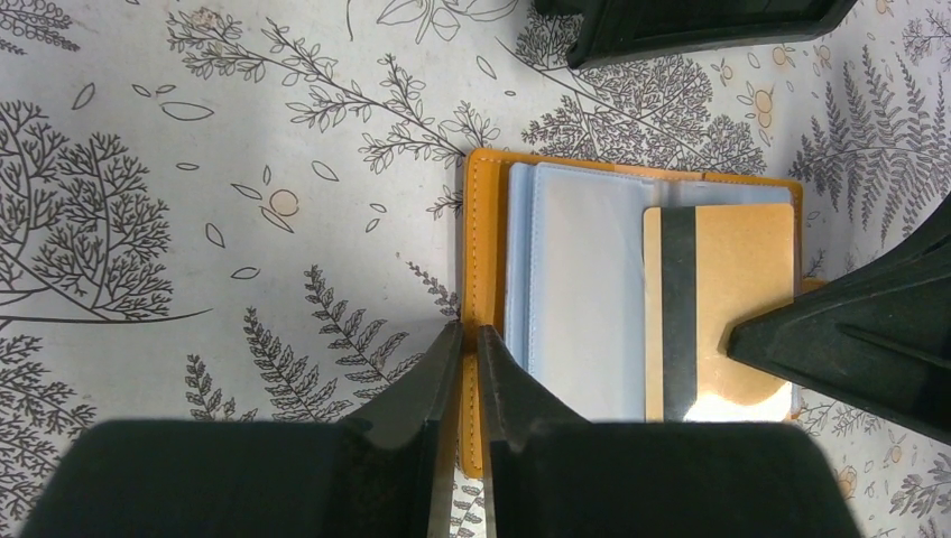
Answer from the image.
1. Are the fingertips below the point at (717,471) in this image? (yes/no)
No
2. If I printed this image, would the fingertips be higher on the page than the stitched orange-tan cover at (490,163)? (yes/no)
No
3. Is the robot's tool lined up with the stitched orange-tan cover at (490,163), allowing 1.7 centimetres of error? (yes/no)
No
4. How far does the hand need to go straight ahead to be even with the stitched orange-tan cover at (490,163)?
Approx. 44 millimetres
